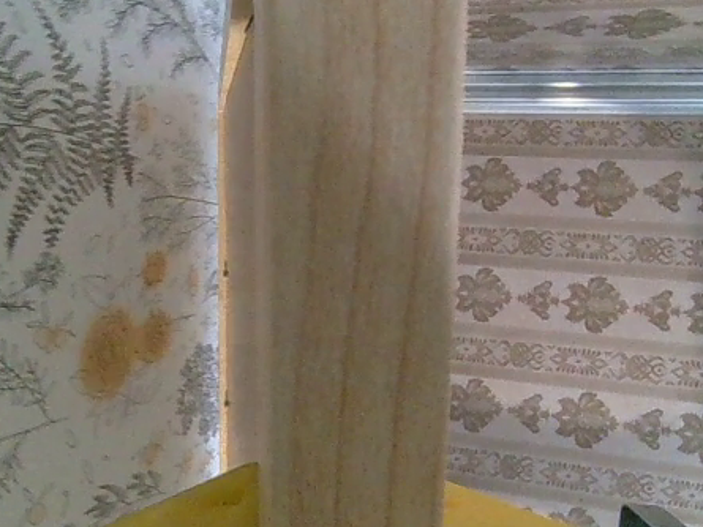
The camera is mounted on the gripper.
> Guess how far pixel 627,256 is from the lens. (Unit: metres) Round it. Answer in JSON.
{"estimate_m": 0.75}
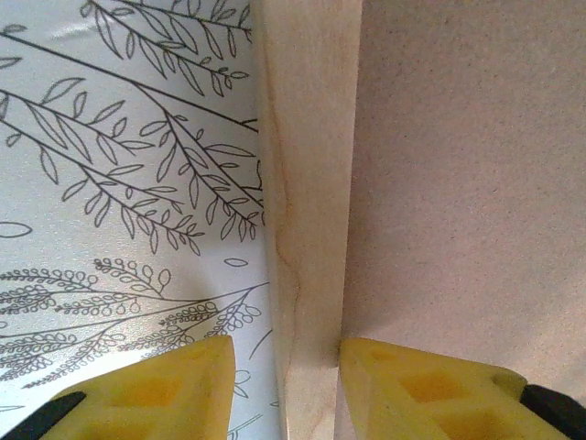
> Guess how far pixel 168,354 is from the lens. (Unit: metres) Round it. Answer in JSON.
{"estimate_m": 0.08}
